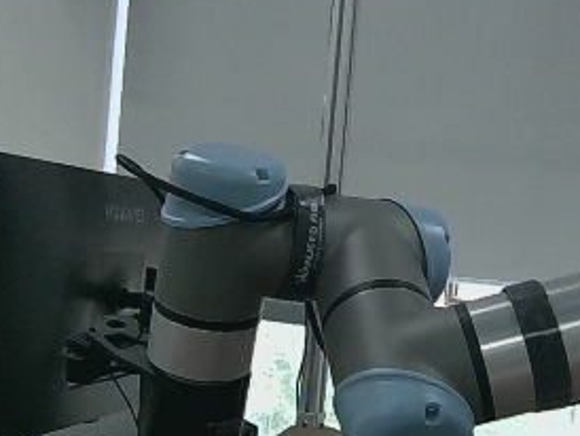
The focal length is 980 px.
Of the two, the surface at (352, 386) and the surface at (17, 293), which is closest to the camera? The surface at (352, 386)
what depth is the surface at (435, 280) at 0.639 metres
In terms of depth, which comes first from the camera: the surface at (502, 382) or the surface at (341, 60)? The surface at (502, 382)
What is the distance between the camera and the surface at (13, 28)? 2.645 metres
